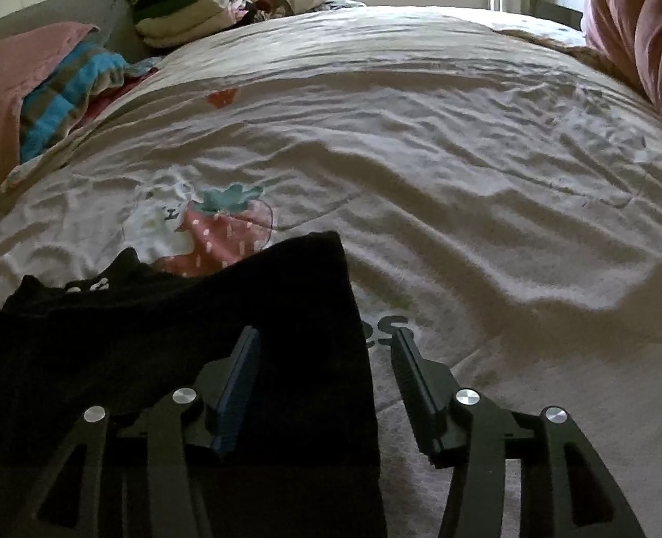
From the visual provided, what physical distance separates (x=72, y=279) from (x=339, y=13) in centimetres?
129.2

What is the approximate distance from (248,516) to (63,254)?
0.917 feet

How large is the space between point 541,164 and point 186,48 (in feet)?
4.53

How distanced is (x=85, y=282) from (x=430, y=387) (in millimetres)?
229

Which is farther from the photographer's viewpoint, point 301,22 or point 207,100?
point 301,22

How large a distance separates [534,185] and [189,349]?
0.752 ft

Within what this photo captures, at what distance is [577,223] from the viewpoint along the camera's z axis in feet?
0.49

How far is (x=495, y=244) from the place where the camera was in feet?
0.51

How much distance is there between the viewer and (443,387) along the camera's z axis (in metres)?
0.08

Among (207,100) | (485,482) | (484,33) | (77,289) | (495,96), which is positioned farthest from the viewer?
(484,33)

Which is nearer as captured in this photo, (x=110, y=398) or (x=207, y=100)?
(x=110, y=398)

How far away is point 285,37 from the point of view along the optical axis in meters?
0.70

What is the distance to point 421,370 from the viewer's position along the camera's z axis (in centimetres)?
9.1

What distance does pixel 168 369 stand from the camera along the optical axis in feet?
0.43

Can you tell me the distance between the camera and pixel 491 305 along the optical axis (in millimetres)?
135

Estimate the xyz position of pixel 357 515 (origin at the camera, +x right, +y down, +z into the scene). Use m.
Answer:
(0.010, 0.088, 0.087)

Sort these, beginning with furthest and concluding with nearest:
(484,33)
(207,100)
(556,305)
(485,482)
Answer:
(484,33)
(207,100)
(556,305)
(485,482)

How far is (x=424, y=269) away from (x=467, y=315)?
0.107ft

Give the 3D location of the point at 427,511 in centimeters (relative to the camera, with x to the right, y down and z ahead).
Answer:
(3.6, 9.1, 8.8)

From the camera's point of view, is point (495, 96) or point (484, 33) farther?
point (484, 33)

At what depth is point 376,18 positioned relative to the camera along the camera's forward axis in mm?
768

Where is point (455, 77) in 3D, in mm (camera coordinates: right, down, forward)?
(146, -221, 299)

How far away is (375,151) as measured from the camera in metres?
0.22
